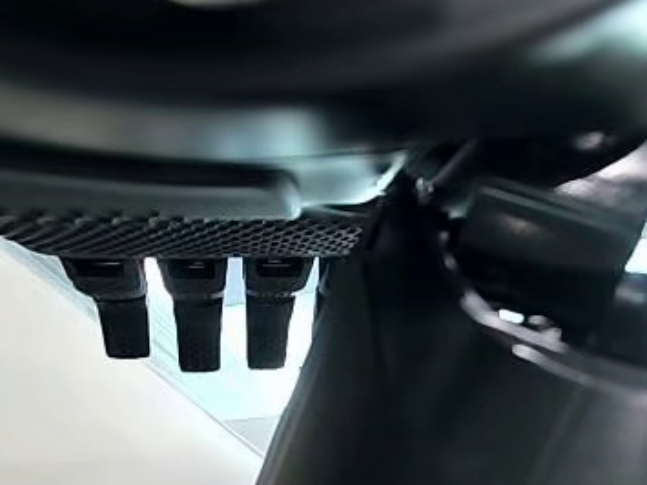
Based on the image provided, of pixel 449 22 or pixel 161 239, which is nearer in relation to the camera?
pixel 449 22

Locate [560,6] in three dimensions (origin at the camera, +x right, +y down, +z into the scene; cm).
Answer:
(1.9, -1.9, 5.0)

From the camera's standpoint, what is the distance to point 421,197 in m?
0.068

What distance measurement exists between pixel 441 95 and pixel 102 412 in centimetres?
27.9

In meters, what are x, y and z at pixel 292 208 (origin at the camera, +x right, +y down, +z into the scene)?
(-0.004, -0.004, 0.068)

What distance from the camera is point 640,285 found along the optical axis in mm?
69

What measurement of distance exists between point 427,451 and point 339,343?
0.051 feet

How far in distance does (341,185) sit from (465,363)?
0.025m

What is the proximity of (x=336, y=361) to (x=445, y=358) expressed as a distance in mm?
13

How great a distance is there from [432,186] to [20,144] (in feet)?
0.148

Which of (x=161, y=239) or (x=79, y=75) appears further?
(x=161, y=239)

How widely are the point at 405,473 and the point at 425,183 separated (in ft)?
0.109

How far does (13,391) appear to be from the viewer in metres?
0.231

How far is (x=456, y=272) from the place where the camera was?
62mm

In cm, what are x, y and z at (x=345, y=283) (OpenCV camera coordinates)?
(0.3, 0.5, 6.8)

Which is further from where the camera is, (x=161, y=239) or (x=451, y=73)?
(x=161, y=239)

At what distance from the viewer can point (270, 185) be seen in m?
0.063

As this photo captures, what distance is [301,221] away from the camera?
0.091 m

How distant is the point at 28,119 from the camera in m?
0.053

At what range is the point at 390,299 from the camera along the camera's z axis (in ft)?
0.205

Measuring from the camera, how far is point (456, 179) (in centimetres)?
6.6
